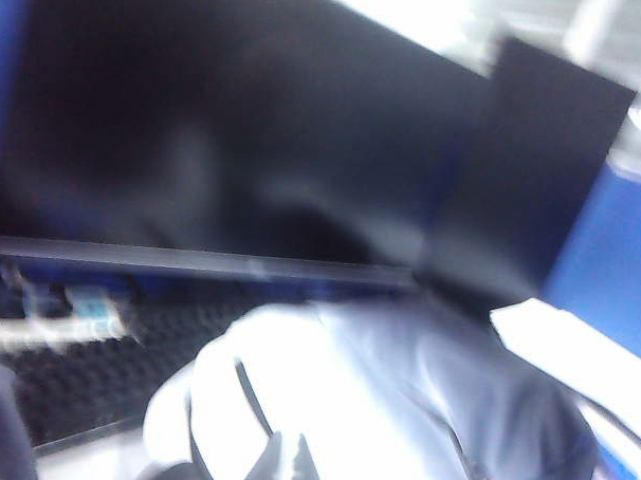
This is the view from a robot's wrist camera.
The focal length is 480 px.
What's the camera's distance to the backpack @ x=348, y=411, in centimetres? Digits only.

47.4

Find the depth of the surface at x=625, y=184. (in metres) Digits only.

0.900

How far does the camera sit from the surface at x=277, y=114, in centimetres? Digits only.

56.1

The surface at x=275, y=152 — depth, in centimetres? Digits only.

58.6

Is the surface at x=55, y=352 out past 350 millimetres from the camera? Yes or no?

Yes

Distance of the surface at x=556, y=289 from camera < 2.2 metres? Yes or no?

Yes

